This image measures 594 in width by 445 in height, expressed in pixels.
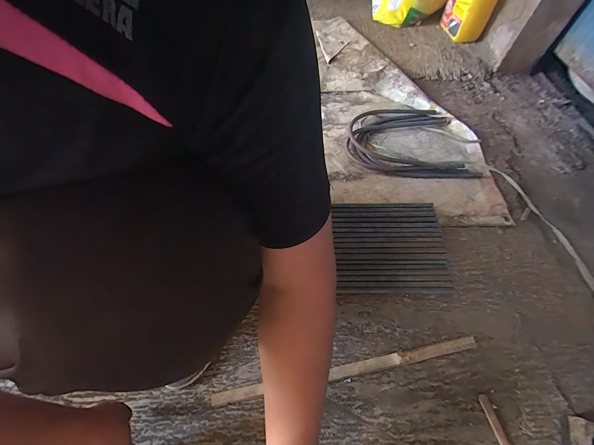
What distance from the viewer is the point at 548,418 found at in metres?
0.427

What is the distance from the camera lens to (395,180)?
0.687 metres

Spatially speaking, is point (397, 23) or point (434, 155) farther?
point (397, 23)

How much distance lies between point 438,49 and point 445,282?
0.868 metres

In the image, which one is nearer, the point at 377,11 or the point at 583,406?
the point at 583,406

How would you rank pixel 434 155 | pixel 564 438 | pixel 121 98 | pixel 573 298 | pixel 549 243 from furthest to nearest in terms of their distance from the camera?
1. pixel 434 155
2. pixel 549 243
3. pixel 573 298
4. pixel 564 438
5. pixel 121 98

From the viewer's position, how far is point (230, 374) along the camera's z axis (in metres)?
0.462

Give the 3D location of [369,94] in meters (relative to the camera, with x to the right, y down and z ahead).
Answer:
(0.223, -0.395, 0.871)

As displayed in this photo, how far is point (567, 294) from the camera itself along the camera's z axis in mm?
531

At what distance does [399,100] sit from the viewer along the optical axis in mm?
857

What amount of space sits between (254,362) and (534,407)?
443 millimetres

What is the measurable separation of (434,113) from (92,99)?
86.4 centimetres

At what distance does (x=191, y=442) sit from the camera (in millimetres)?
413

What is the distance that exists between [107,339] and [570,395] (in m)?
0.646

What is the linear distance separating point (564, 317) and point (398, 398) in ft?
1.144

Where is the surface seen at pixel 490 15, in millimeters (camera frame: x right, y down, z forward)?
(736, -785, 1071)

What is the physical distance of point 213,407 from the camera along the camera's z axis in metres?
0.436

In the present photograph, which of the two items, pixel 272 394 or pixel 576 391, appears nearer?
pixel 272 394

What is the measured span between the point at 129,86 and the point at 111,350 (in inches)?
6.18

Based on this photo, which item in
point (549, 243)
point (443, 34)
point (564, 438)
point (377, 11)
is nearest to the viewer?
point (564, 438)

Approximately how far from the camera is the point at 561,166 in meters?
0.699

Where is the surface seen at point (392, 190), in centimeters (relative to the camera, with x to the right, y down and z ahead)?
(22.6, -7.6, 67.0)

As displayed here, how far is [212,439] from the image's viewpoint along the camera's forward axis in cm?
41.4
